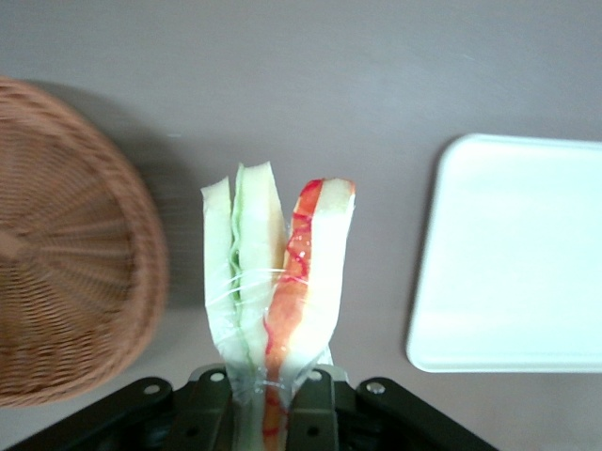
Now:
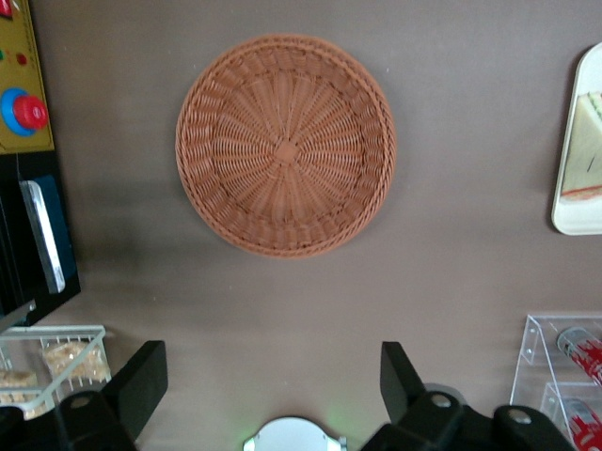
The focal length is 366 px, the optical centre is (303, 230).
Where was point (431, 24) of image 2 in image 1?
[237, 77]
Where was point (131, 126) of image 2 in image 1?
out of view
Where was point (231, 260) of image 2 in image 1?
out of view
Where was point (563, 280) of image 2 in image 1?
hidden
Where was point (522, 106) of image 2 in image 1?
[371, 206]
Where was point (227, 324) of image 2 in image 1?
out of view
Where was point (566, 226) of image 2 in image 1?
[426, 360]
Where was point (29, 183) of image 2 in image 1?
out of view
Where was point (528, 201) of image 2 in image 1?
[379, 326]
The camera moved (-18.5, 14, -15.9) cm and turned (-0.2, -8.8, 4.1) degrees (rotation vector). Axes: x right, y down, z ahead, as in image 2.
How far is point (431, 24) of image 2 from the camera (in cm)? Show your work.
Same point in image 1: (237, 77)
Lens distortion: small
Without the rotation = (237, 77) rotated by (0.2, 8.8, -4.1) degrees = (283, 81)
Shift in x = 283 − 431 = -148 px
Pixels from centre = 283 − 303 = -20 px
Depth = (focal length × move right − pixels from centre × move ahead) ÷ shift = (366 × (-18.5) − (-20) × (-15.9)) ÷ (-148) = (-6771 − 318) ÷ (-148) = -7089 ÷ (-148) = 47.9 cm
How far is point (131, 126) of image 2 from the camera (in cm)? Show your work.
Same point in image 1: out of view, so can't triangulate
Depth ≈ 53.0 cm
